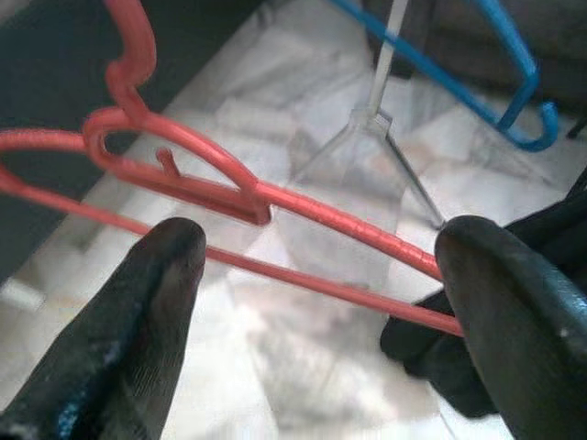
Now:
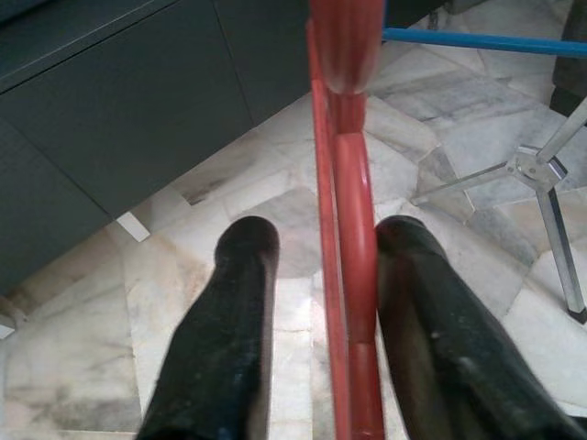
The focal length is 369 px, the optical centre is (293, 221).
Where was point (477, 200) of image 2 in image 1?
[344, 162]
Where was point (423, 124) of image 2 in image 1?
[280, 111]
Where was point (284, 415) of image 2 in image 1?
[242, 408]
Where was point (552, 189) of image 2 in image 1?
[387, 135]
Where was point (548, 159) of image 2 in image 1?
[375, 111]
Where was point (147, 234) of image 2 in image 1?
[43, 297]
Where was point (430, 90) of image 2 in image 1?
[277, 79]
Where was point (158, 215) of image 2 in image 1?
[49, 274]
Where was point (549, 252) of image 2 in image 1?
[408, 186]
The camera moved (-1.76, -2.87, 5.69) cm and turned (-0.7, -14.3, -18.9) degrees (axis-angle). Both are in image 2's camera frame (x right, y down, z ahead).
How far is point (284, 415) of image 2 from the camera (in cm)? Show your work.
Match in image 1: (242, 408)
Lens distortion: small
Corrected for the turn = (242, 408) rotated by (0.7, 14.3, 18.9) degrees = (277, 387)
Shift in y = 387 - 415 = -28 px
Pixels from centre = 387 - 221 = 166 px
Depth = (focal length · move down - pixels from centre · move ahead) / shift = (369 · (-2.87) - 166 · 5.69) / (-28) = (-1059.03 - 944.54) / (-28) = -2003.57 / (-28) = 71.6 cm
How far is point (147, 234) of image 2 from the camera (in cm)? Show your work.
Match in image 1: (43, 297)
Lens distortion: small
Corrected for the turn = (43, 297) rotated by (0.7, 14.3, 18.9) degrees = (150, 223)
Shift in y = 223 - 234 = -11 px
Pixels from centre = 223 - 221 = 2 px
Depth = (focal length · move down - pixels from centre · move ahead) / shift = (369 · (-2.87) - 2 · 5.69) / (-11) = (-1059.03 - 11.38) / (-11) = -1070.41 / (-11) = 97.3 cm
